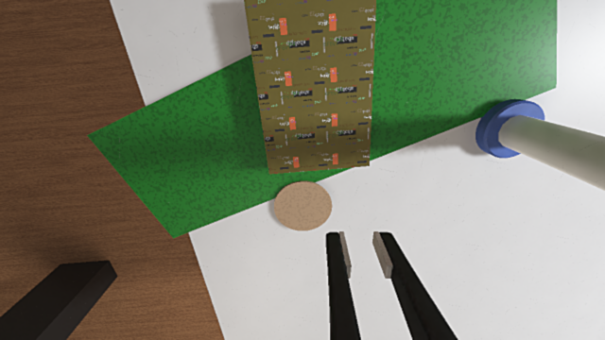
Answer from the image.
Prompt: I'd like the distance from the camera to the coaster @ (302, 206). Report lengths in millimeters.
Response: 435

Prompt: What's the depth of the book @ (314, 80) in this frame? Report lengths in millimeters.
Response: 327

Prompt: From where this photo was taken, how far away is point (455, 153)? Report lengths in millimeters.
Response: 407

Prompt: Tell me the distance from the viewpoint to point (168, 260). Report lengths in millimeters.
Response: 1446

